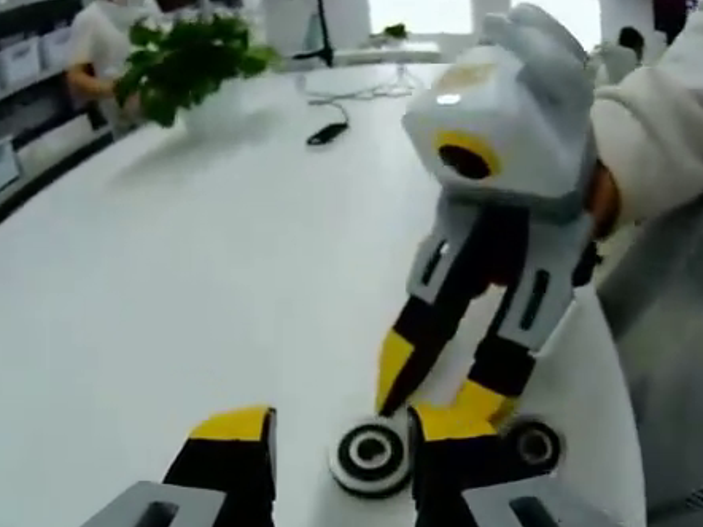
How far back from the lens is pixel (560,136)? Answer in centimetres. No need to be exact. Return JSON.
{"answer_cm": 10}

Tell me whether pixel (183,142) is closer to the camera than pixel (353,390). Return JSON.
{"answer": false}

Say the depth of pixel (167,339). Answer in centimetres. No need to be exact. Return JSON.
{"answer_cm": 23}

